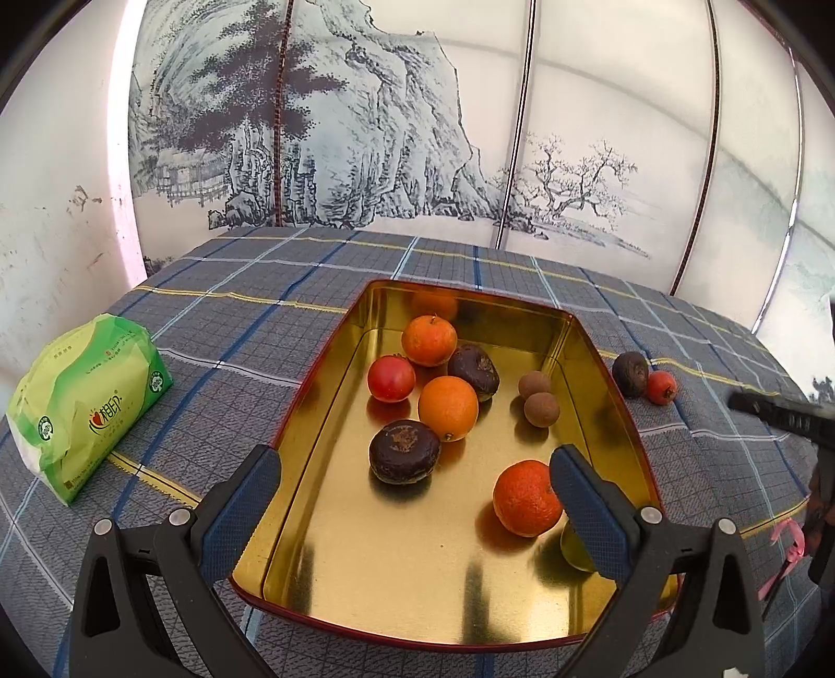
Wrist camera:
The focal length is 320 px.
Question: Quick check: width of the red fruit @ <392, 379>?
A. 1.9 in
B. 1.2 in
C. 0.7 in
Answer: B. 1.2 in

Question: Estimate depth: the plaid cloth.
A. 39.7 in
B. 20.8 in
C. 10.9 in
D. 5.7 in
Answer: C. 10.9 in

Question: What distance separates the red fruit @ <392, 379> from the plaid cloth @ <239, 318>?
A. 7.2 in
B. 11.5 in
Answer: A. 7.2 in

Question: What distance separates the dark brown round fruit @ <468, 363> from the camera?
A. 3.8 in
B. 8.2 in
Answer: B. 8.2 in

